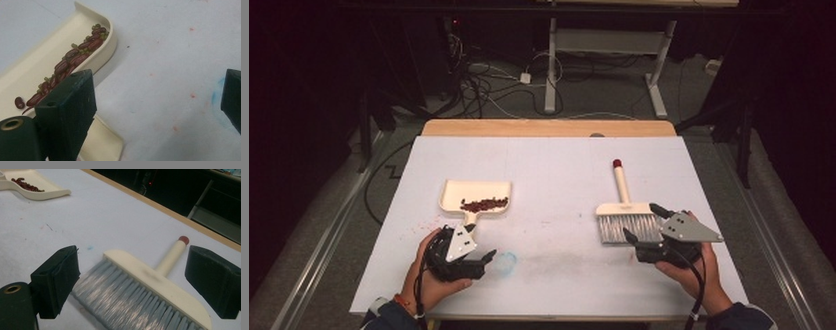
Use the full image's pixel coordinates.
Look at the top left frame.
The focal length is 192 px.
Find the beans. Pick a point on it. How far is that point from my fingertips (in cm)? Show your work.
Where the fingertips would meet: pixel (157, 86), depth ≈ 10.8 cm
Beans: pixel (71, 58), depth ≈ 19.3 cm
Forward = object depth - fingertip depth = 19.3 - 10.8 = 8.5 cm
Right of the fingertips ≈ -8.3 cm
Down from the fingertips ≈ -3.2 cm
Total distance = sqrt(forward^2 + right^2 + down^2) = sqrt(8.5^2 + (-8.3)^2 + (-3.2)^2) = 12.3 cm
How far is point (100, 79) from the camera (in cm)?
17.9
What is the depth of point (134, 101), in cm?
15.9
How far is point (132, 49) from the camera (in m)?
0.189
